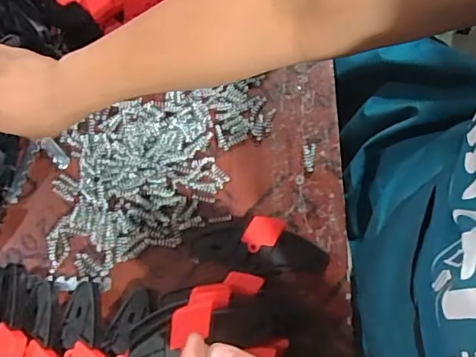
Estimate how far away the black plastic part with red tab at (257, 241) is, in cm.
45.5
